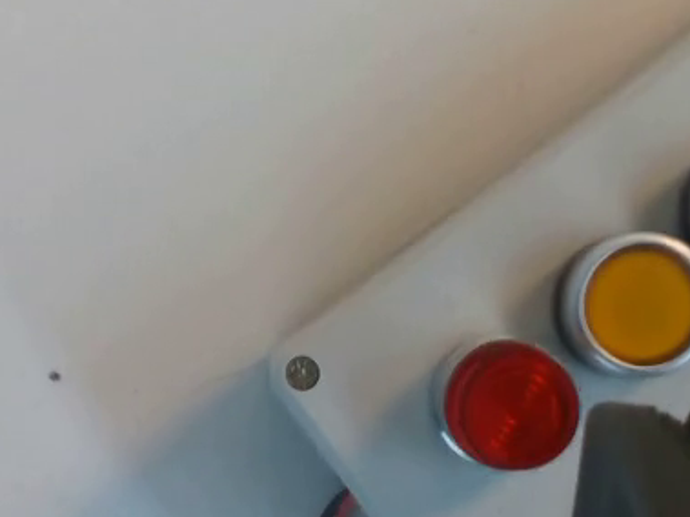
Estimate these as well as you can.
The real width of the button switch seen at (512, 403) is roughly 2.9 cm.
